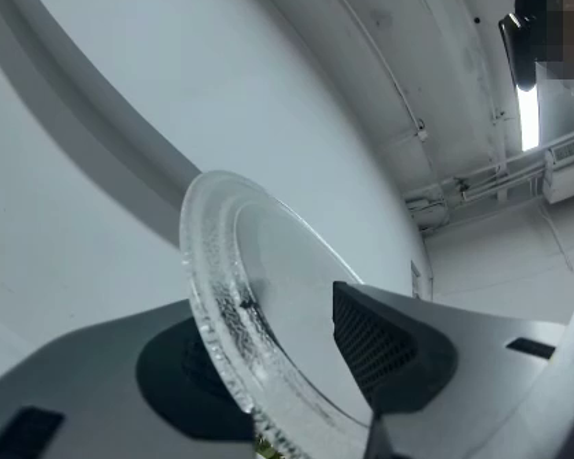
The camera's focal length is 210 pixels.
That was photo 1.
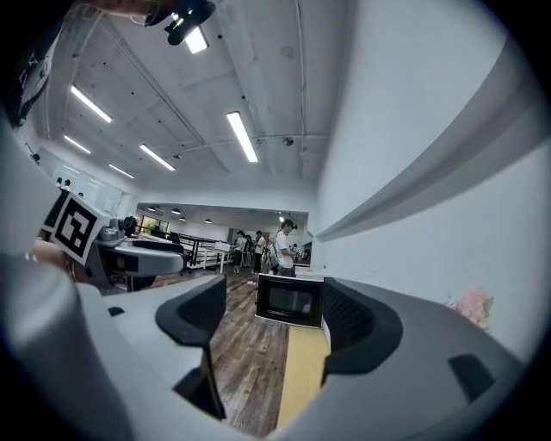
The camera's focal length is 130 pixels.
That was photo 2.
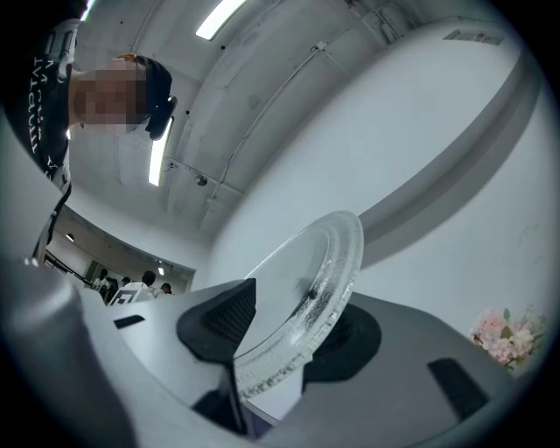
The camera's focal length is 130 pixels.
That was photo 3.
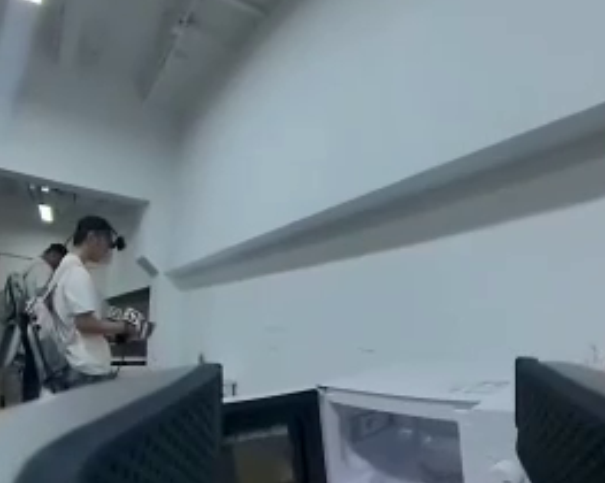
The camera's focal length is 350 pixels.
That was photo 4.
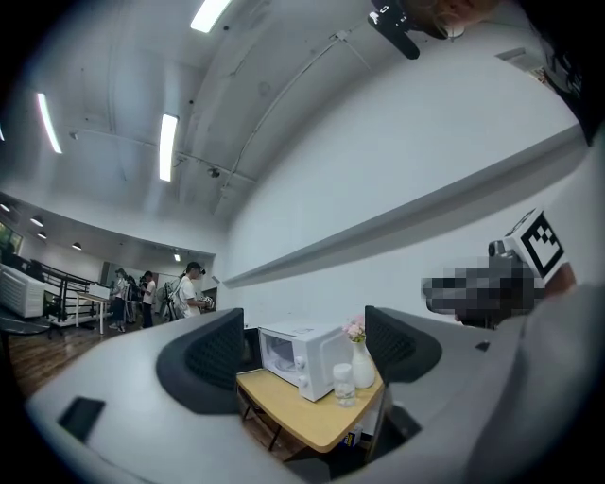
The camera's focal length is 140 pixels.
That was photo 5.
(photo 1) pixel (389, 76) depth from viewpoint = 121.5 cm.
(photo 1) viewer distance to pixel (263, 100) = 74.4 cm.
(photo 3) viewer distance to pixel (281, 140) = 166.1 cm.
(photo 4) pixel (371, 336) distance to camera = 118.3 cm.
